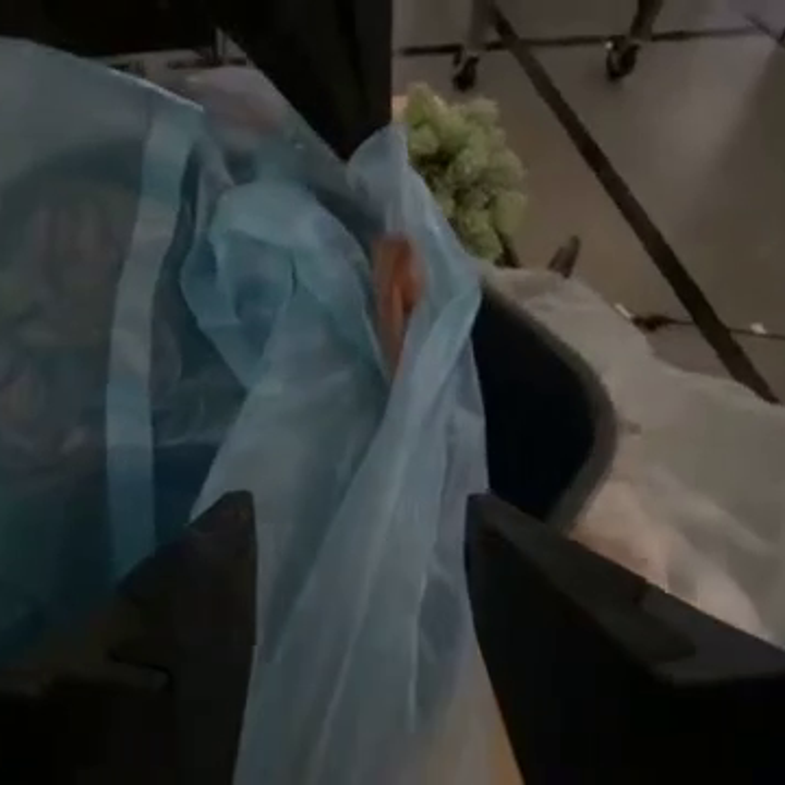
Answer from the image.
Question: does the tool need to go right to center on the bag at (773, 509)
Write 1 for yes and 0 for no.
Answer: 1

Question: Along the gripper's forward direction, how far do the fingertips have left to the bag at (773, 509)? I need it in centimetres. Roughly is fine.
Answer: 24cm

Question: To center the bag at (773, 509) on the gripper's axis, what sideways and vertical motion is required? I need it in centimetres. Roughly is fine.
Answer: right by 25cm, down by 14cm

